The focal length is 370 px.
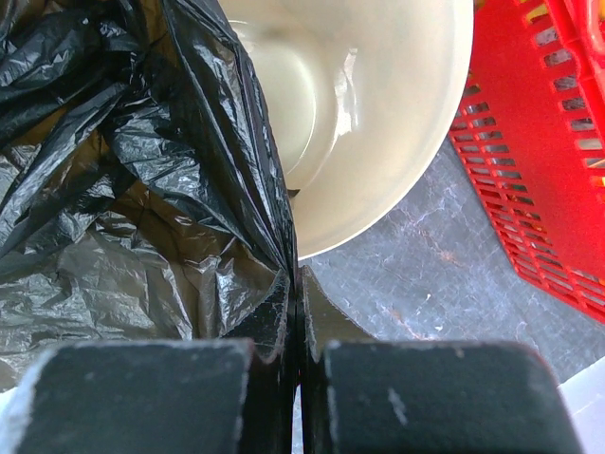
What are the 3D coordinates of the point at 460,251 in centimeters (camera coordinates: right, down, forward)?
(20.3, 3.1, 47.7)

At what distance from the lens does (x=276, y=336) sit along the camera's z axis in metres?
0.079

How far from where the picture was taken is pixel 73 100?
17.8 cm

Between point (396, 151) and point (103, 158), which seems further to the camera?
point (396, 151)

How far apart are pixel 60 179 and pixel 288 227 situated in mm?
122

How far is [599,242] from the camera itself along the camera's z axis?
0.305 metres

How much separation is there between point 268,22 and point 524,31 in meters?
0.251

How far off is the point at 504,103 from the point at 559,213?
111 mm

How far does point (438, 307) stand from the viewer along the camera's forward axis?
482 mm

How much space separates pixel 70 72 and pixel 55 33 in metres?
0.016

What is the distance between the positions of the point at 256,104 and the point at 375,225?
33.3 centimetres

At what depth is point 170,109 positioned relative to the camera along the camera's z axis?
0.180 metres

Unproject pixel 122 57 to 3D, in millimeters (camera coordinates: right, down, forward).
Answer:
(-90, -84, 184)

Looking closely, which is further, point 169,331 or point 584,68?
point 584,68

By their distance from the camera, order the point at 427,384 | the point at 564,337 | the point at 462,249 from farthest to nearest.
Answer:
the point at 564,337
the point at 462,249
the point at 427,384

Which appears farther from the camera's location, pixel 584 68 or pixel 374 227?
pixel 374 227

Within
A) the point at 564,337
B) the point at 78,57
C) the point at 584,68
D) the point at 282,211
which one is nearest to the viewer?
the point at 282,211

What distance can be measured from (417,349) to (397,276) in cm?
44.9

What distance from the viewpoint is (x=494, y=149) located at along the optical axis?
371 mm

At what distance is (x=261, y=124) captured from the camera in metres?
0.138

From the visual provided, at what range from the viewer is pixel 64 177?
178 millimetres

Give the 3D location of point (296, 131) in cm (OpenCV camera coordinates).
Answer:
(-0.7, -10.7, 41.8)

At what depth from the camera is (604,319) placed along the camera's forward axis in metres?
0.360
